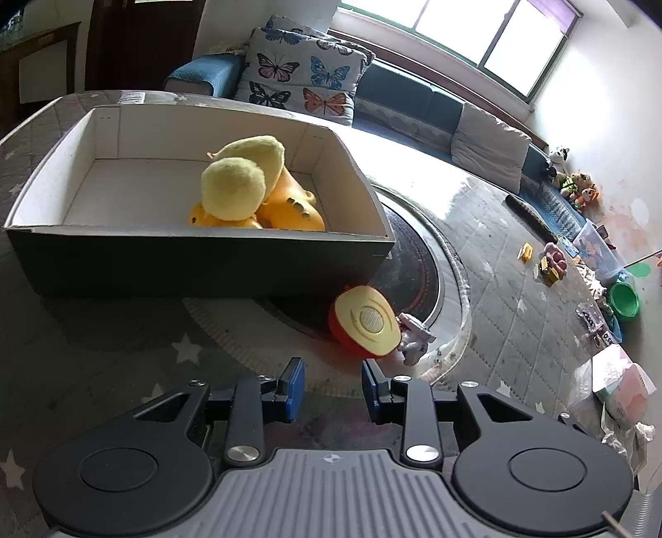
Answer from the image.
Q1. Find how much deeper the surface at (x=364, y=237) is than the dark cardboard box at (x=198, y=261) in this image.
(A) 8.7cm
(B) 3.3cm
(C) 2.1cm
(D) 5.4cm
A1. (B)

Q2. Compute the depth difference, the remote at (x=530, y=217) minus the surface at (x=576, y=340).
(A) 22.1cm
(B) 10.8cm
(C) 45.2cm
(D) 5.3cm
A2. (A)

Q3. Guess how far the surface at (x=165, y=306) is from the lens.
(A) 38.7cm
(B) 19.6cm
A3. (B)

Q4. The surface at (x=181, y=46) — depth?
(A) 131.3cm
(B) 77.6cm
(C) 222.0cm
A4. (A)

Q5. Estimate the distance between the camera and the surface at (x=413, y=68).
(A) 1066.4cm
(B) 577.1cm
(C) 169.0cm
(D) 312.3cm
A5. (C)

Q6. Range to the surface at (x=346, y=200)?
(A) 14.4cm
(B) 28.1cm
A6. (B)

Q7. For the log: distance between the dark cardboard box at (x=198, y=261) and the surface at (x=340, y=198)?
(A) 10.4cm
(B) 26.0cm
(C) 16.5cm
A7. (C)

Q8. At what distance from the camera does the surface at (x=340, y=198) appear?
(A) 63.0cm
(B) 29.2cm
A8. (B)

